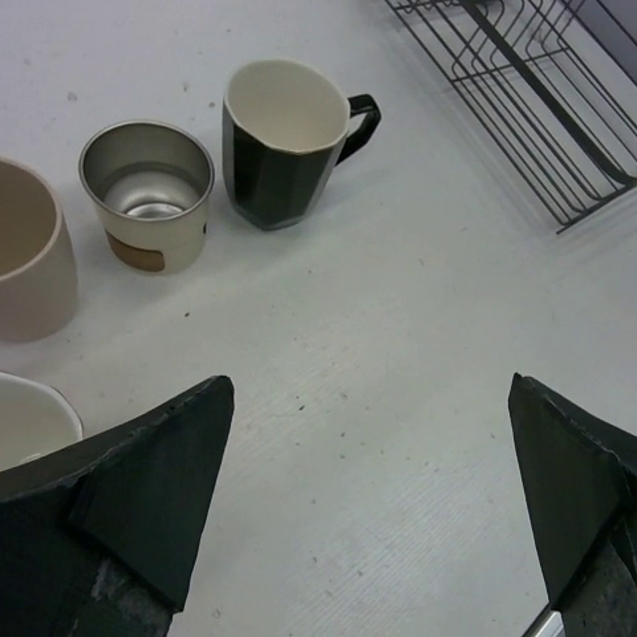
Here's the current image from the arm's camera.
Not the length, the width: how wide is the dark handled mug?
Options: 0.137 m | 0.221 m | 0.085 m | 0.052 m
0.085 m

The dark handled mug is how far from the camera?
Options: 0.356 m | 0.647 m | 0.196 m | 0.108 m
0.356 m

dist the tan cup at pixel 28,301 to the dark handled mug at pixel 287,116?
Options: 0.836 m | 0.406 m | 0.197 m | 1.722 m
0.197 m

